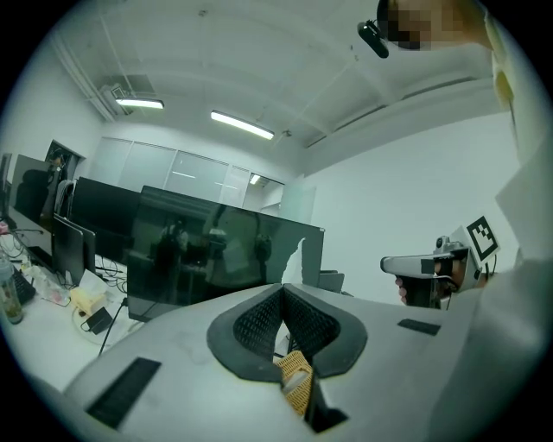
Input: So how far away from us is the point at 253,213 in this picture? Answer in millimetres.
Output: 378 mm
Input: Checking: how far is the point at 292,305 from my camera right now? Answer in millimetres.
Output: 91 mm
Input: In this picture, how far from the camera is the point at 170,150? Answer in millimetres.
Output: 1986 mm
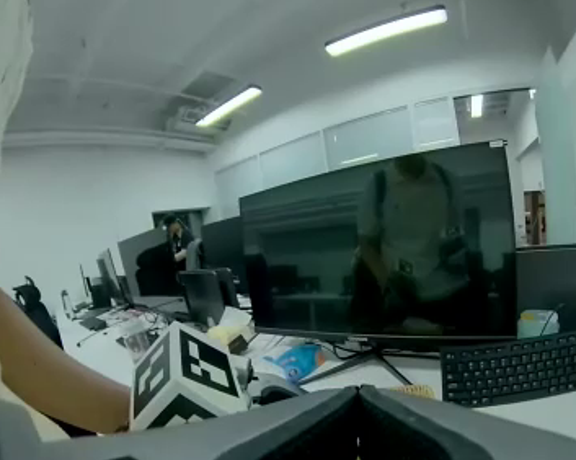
Input: So how far away from us is the point at 222,181 in this picture? Answer in millimetres.
Output: 4346 mm
Input: Checking: how far is the point at 239,152 from my camera right now? Answer in millimetres.
Output: 4039 mm
Input: In this picture, how far from the camera is the point at 170,121? Answer in millimetres.
Output: 3878 mm
